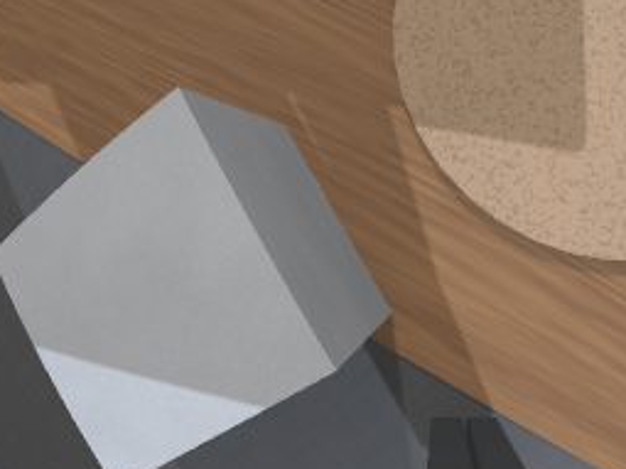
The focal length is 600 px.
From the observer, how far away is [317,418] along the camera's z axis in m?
0.146

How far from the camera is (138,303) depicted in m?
0.098

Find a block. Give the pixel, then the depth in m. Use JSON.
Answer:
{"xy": [187, 283], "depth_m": 0.095}

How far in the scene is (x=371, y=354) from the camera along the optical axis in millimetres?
141

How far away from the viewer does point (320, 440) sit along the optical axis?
14.6 centimetres

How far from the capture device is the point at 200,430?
0.096 m

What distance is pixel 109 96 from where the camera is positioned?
0.158 meters

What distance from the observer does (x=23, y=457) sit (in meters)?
0.178

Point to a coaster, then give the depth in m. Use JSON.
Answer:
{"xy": [605, 57], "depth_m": 0.117}
